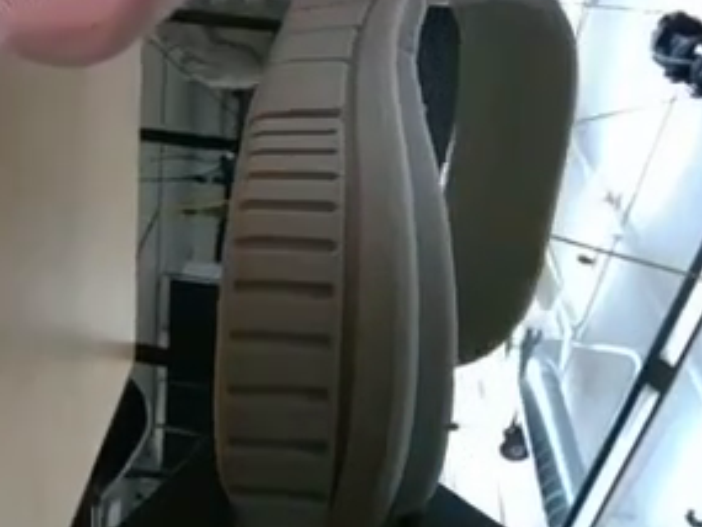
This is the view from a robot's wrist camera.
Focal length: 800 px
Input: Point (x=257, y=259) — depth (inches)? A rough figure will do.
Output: 3 inches or so.
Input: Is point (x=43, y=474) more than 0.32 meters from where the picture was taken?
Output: No
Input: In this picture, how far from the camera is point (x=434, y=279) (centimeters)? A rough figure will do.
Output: Somewhere near 9 centimeters.
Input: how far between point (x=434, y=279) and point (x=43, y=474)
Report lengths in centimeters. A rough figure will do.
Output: Around 18 centimeters.
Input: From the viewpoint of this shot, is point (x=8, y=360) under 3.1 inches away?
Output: No
